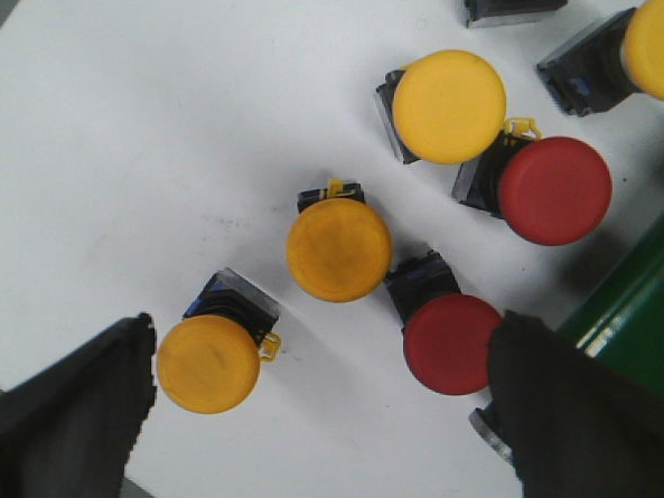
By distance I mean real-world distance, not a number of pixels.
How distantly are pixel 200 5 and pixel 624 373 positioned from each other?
0.234 metres

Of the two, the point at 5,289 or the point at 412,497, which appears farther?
the point at 412,497

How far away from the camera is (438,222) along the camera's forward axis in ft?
0.887

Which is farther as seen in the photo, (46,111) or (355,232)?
(46,111)

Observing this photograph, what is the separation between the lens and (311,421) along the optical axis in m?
0.289

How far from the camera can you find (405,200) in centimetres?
26.8

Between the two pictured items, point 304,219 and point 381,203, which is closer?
point 304,219

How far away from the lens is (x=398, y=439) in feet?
0.957

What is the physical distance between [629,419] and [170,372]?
16.5 cm

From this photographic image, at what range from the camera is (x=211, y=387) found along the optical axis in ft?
0.675

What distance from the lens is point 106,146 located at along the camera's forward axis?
0.846 ft

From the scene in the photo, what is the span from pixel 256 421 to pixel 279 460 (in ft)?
0.081

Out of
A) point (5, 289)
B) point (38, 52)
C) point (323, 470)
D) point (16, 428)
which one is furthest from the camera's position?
point (323, 470)

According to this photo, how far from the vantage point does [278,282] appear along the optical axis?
0.274 m

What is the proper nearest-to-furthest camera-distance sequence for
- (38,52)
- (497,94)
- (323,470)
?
(497,94)
(38,52)
(323,470)

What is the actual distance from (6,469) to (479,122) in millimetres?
165

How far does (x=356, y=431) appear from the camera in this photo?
0.290 m

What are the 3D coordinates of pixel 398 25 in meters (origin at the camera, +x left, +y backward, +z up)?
(-0.031, -0.252, 0.104)

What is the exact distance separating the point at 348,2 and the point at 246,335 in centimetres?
15.7

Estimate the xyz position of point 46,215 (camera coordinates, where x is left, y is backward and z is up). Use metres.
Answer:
(0.137, -0.263, 0.016)

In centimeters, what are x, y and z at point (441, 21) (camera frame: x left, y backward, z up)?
(-5.1, -25.2, 10.5)

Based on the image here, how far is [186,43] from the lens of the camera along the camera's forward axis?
250 mm

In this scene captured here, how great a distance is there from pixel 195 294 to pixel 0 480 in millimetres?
212
